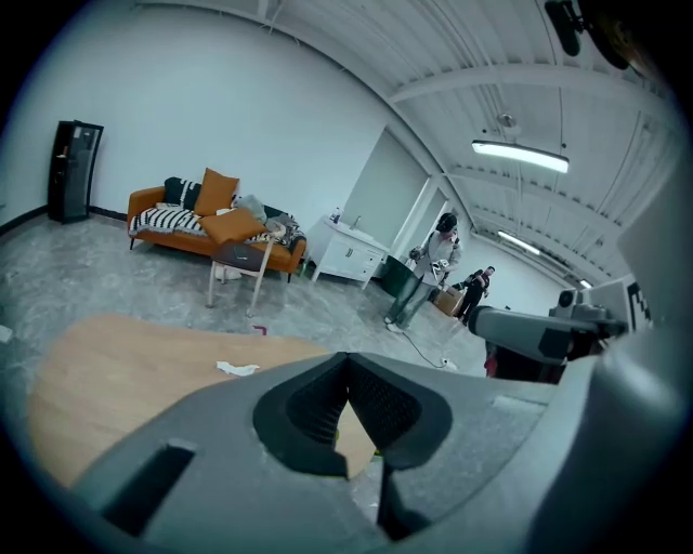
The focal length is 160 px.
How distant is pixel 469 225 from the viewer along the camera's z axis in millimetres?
4486

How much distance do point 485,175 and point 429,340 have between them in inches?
116.86

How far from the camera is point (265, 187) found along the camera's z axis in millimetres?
1711

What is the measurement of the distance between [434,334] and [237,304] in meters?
2.711

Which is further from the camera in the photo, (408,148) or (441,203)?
(441,203)

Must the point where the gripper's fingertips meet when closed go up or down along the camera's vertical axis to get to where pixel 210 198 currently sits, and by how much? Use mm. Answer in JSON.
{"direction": "up", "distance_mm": 785}

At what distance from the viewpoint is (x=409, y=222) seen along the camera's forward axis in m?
3.250

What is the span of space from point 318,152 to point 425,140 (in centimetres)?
182.8

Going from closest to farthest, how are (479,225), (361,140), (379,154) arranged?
(361,140) < (379,154) < (479,225)

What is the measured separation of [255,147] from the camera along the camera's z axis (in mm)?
1423

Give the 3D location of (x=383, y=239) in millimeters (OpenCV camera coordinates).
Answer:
(756, -606, 3155)

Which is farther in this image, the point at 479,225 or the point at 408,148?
the point at 479,225

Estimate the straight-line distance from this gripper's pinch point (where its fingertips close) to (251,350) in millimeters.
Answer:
516

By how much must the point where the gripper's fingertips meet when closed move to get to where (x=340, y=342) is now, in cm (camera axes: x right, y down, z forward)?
(-5.1, 57.3, 123.5)

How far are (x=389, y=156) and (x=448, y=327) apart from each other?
11.311 feet

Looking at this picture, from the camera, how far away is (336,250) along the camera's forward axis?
2.074m

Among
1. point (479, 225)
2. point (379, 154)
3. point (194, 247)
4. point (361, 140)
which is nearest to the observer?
point (194, 247)

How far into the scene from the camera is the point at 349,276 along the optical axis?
2.411m

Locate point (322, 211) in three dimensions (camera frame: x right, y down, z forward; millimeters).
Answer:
(-327, -824, 2205)

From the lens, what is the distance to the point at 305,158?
1.745m

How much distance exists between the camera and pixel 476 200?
10.852 feet

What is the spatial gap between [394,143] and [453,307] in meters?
3.930

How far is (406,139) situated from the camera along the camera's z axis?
2195 mm

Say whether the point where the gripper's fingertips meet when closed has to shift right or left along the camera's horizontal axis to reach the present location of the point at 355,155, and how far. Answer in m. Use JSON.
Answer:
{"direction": "right", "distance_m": 0.133}

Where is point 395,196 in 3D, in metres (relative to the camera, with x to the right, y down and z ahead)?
(0.916, -1.351, 2.773)

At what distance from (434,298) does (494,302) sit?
2112 millimetres

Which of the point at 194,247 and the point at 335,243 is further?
the point at 335,243
